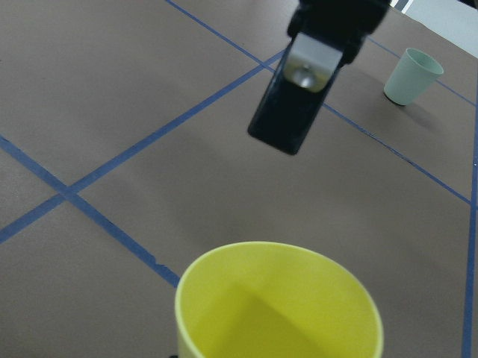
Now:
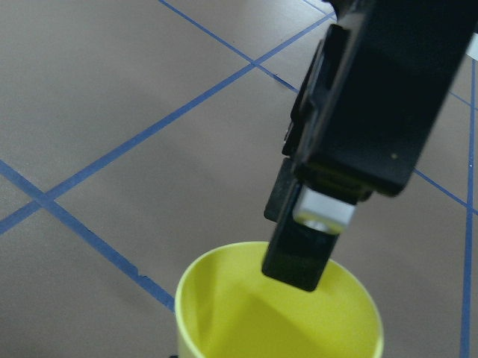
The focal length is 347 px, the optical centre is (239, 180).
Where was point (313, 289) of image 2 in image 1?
moved
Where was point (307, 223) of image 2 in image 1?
moved
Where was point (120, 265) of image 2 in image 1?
[140, 254]
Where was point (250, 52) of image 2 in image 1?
[259, 54]
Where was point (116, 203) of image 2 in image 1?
[135, 197]
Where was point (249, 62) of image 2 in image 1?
[258, 63]
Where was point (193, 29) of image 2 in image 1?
[204, 31]
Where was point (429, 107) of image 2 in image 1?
moved
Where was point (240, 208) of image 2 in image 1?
[251, 203]
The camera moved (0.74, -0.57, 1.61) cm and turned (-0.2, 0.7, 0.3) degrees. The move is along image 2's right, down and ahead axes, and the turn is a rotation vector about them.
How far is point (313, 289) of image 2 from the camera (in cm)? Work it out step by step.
Match in image 1: it moved, so can't triangulate
Depth ~ 12.7 cm
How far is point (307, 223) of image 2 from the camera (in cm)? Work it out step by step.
Match in image 1: it moved, so can't triangulate
Depth ~ 11.7 cm
